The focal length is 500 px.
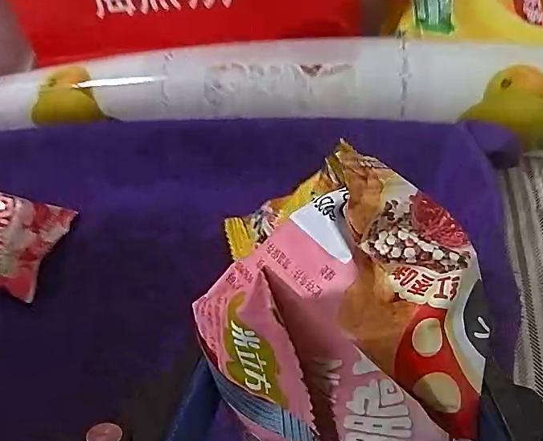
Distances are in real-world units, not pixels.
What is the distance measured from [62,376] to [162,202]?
10.7 cm

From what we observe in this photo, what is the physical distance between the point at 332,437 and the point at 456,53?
199 millimetres

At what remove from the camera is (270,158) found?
0.828ft

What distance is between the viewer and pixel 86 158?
0.28 meters

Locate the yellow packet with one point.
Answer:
[248, 230]

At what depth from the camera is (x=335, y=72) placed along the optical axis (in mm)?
233

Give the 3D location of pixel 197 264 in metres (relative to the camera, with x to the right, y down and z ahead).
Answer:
(-0.036, 0.021, 0.237)

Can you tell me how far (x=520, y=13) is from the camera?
10.75 inches

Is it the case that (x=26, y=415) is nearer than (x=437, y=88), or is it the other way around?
(x=26, y=415)

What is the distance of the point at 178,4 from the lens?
26.8 cm

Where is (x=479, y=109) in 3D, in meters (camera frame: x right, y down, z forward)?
(0.100, -0.054, 0.221)

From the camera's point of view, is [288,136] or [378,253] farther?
[288,136]

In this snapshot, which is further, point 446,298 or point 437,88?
point 437,88

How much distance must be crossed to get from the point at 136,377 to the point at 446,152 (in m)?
0.17

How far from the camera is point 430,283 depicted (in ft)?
0.28

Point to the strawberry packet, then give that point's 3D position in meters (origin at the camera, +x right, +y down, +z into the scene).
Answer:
(6, 250), at (-0.144, 0.016, 0.240)

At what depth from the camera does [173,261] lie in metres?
0.24

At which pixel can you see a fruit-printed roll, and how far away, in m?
[328,81], 0.234 m

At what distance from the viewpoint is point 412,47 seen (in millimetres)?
228

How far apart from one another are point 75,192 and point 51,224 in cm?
2.9
